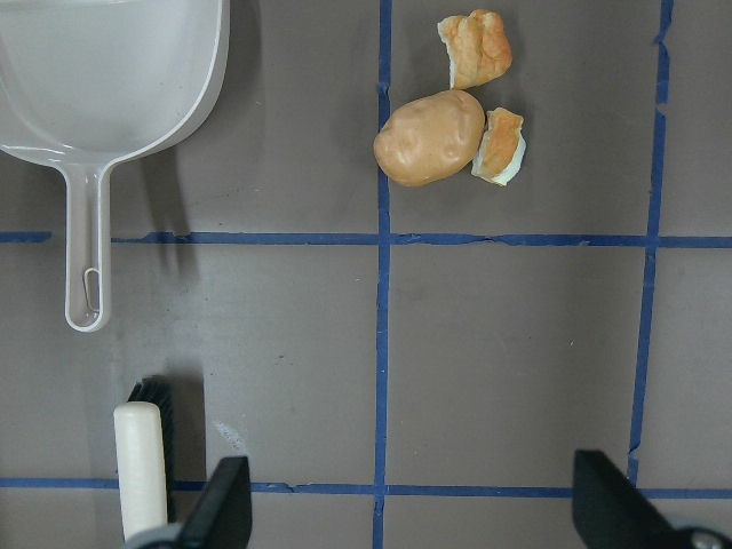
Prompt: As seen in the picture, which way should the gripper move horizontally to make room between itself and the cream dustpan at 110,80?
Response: right

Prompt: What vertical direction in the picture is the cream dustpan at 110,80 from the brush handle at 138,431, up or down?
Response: up

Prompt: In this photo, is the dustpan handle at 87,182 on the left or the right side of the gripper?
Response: left

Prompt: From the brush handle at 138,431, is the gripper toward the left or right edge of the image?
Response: right

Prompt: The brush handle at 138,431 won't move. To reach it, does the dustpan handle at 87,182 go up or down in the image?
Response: down

